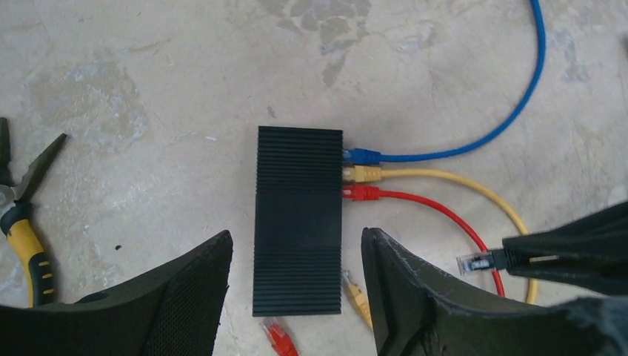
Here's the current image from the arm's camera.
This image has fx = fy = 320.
As the camera sees it, getting the red plug at (280, 339) to the black ribbed switch box at (299, 152) takes a move of 15 mm to the right, 143 mm up and 4 mm back.
In image terms, the vertical direction the yellow plug at (358, 173) must move to reach the red plug at (280, 339) is down.
